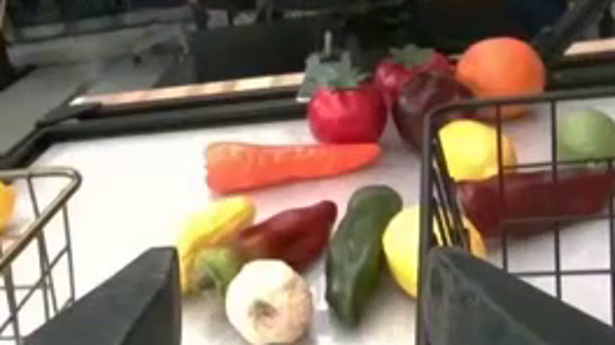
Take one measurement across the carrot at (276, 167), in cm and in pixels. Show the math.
Actual size ≈ 12.6 cm
Endpoints: (208, 167), (364, 167)
Size in the image = 364 − 208 = 156 px
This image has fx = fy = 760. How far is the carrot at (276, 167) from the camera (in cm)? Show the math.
Distance = focal length × actual size ÷ size in the image = 760 × 12.6 ÷ 156 = 61.4 cm
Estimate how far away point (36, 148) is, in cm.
81.6
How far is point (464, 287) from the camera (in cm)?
9.1
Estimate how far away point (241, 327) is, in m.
0.413
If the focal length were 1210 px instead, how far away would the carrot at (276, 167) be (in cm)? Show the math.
Distance = focal length × actual size ÷ size in the image = 1210 × 12.6 ÷ 156 = 97.7 cm
